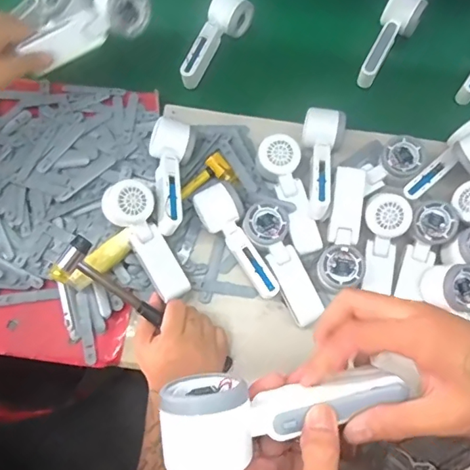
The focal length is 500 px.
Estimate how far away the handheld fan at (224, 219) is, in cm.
65.3
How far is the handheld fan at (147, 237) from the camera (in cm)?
63.1
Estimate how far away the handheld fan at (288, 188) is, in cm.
68.2
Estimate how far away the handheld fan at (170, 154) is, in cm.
66.7
